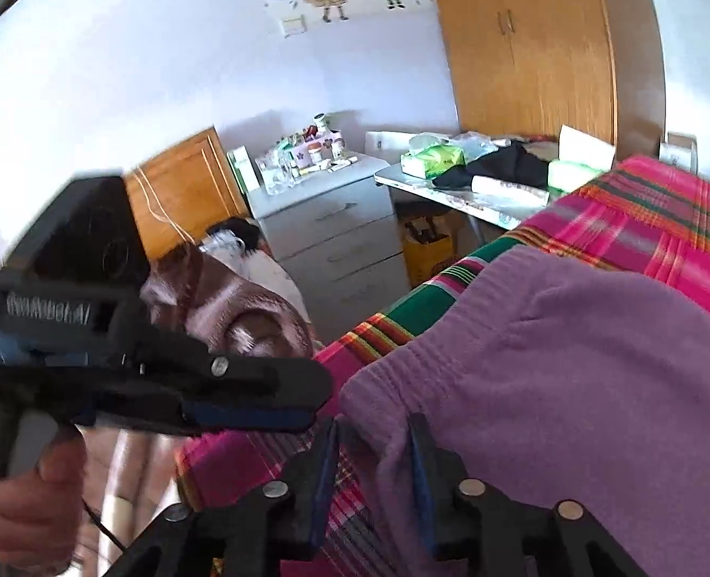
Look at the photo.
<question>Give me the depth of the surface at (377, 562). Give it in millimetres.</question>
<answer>88 mm</answer>
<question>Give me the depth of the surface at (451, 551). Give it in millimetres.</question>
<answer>55 mm</answer>
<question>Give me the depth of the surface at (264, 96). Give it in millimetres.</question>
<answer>1072 mm</answer>
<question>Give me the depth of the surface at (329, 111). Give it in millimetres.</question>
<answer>1189 mm</answer>
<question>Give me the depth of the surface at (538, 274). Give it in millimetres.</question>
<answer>145 mm</answer>
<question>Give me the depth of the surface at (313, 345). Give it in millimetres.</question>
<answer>518 mm</answer>
